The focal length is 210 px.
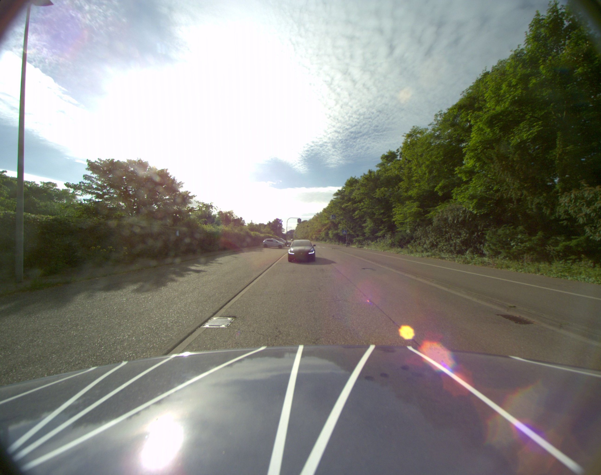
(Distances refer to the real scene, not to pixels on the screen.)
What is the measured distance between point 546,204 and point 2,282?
747 inches

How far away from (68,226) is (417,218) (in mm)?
22634

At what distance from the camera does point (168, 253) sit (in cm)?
1386

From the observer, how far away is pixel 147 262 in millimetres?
11977

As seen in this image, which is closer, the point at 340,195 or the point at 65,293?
the point at 65,293

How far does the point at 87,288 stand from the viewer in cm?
664

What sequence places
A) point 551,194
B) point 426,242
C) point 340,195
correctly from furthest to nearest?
point 340,195 → point 426,242 → point 551,194

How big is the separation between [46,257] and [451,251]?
2122 cm

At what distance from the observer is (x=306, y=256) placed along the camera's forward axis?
49.3ft

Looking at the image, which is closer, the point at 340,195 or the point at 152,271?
the point at 152,271

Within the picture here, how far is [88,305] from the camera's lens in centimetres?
520

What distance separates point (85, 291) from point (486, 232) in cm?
1818

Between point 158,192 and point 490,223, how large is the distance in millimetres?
26639

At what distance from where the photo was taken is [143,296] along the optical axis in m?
6.00

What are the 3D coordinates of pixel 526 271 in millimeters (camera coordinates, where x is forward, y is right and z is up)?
(8793, 9372, -1292)

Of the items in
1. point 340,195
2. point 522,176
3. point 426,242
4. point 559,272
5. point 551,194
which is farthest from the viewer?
point 340,195

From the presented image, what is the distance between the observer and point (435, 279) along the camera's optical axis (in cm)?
942

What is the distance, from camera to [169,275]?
30.0 ft

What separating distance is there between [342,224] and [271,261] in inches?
1290

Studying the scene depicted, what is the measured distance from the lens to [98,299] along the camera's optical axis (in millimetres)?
5632

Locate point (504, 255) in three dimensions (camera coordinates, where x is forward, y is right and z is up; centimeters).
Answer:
(1037, 996, -75)

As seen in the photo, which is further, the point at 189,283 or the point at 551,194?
the point at 551,194

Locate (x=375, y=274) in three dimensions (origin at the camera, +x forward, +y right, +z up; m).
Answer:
(11.18, 3.91, -1.85)
